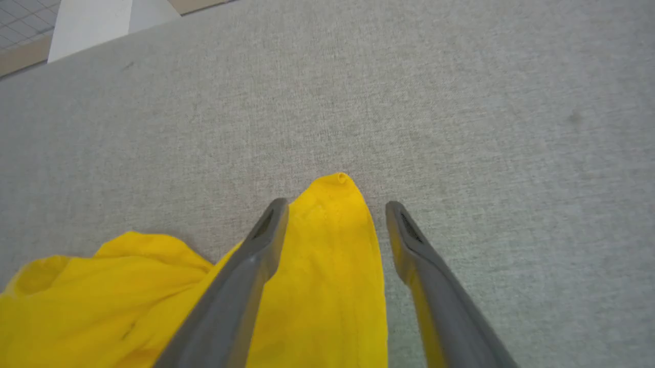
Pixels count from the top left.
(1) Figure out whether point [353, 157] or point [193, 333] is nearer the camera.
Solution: point [193, 333]
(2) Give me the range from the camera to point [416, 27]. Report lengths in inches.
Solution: approximately 6.2 inches
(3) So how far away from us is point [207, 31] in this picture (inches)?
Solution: approximately 7.4 inches
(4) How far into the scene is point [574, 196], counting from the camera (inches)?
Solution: approximately 4.5 inches
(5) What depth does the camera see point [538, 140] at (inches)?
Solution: approximately 4.9 inches
